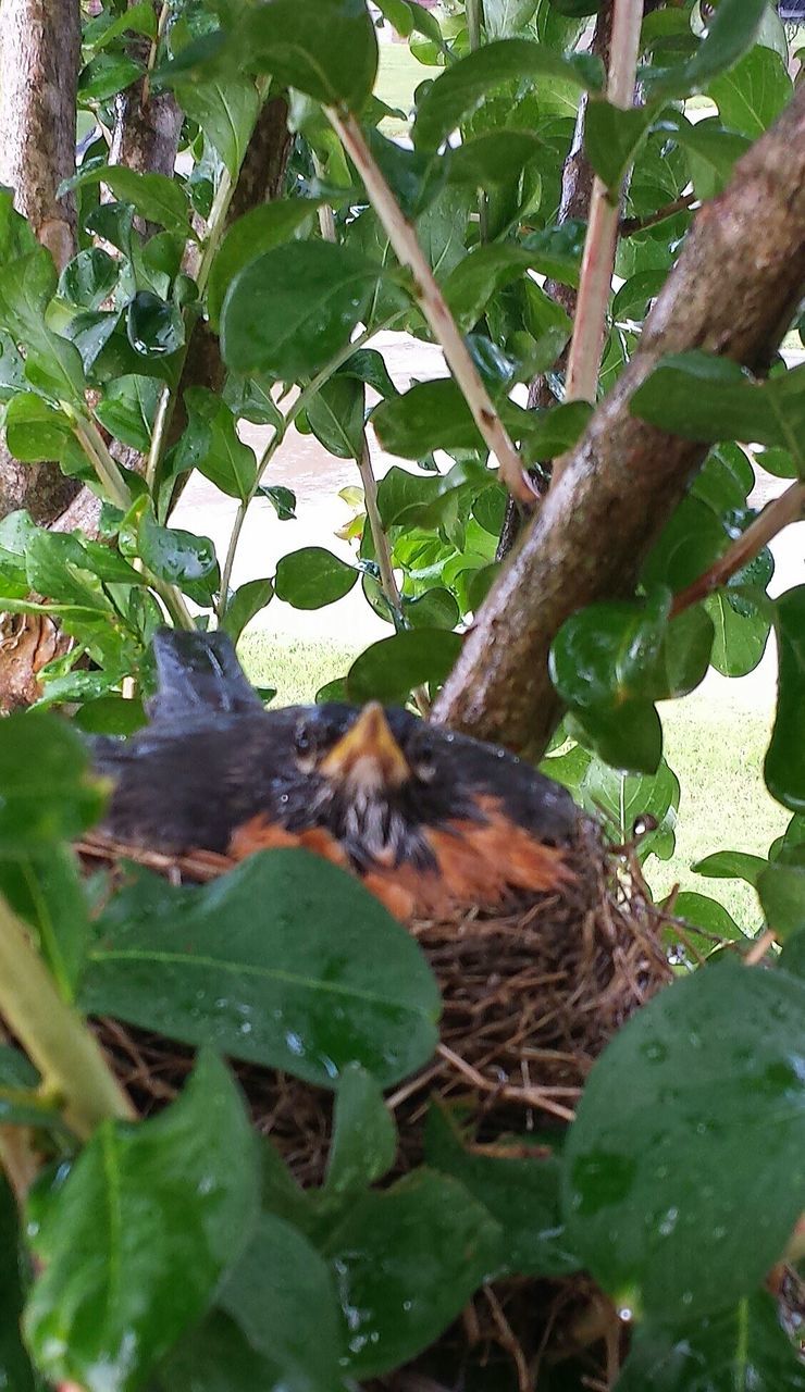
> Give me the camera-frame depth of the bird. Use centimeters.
48.0 cm
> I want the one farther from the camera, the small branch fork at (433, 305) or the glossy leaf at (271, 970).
the small branch fork
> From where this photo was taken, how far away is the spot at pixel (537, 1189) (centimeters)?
32.2 cm
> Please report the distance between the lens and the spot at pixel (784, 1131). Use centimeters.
27.8 cm
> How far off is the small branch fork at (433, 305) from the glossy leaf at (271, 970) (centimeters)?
21.6 cm
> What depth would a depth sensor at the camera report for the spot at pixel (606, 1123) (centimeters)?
28.3 cm
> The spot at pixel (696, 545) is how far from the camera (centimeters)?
44.5 cm
